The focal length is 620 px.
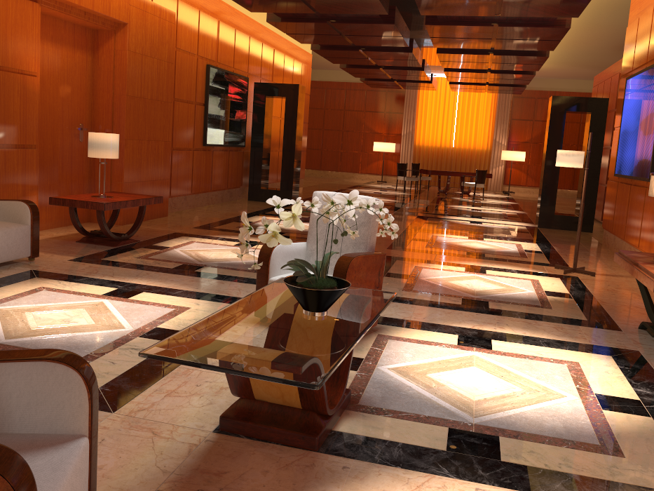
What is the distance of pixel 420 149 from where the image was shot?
77.4ft

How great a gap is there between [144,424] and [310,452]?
0.77m

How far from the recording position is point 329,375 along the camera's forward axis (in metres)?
2.29

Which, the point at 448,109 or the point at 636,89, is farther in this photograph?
the point at 448,109

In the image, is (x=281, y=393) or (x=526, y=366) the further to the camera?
(x=526, y=366)

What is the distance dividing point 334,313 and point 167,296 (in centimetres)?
239

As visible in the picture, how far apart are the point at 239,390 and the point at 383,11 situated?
290 inches

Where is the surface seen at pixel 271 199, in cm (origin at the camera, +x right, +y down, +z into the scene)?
(-28, -23, 312)

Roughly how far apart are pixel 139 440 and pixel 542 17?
863cm

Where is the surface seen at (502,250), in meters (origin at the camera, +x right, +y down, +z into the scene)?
(2.46, 0.07, 8.78)

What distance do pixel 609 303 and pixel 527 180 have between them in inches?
701

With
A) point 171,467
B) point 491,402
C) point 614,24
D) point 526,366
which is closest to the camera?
point 171,467

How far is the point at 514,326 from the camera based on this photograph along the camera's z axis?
4938mm

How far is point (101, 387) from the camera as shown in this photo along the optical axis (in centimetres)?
322

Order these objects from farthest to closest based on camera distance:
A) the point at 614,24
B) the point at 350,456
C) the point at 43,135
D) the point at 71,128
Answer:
1. the point at 614,24
2. the point at 71,128
3. the point at 43,135
4. the point at 350,456

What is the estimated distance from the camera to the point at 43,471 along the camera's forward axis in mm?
1734

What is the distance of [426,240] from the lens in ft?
30.4

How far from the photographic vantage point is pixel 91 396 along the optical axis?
1995mm

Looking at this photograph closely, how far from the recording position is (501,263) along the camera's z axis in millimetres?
7756

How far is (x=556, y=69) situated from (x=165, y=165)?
14973 mm

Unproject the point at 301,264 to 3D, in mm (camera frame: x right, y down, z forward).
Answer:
(-131, 97, 3137)

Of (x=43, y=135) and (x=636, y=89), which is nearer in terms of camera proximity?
(x=43, y=135)

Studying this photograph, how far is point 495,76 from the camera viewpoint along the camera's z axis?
15598 mm
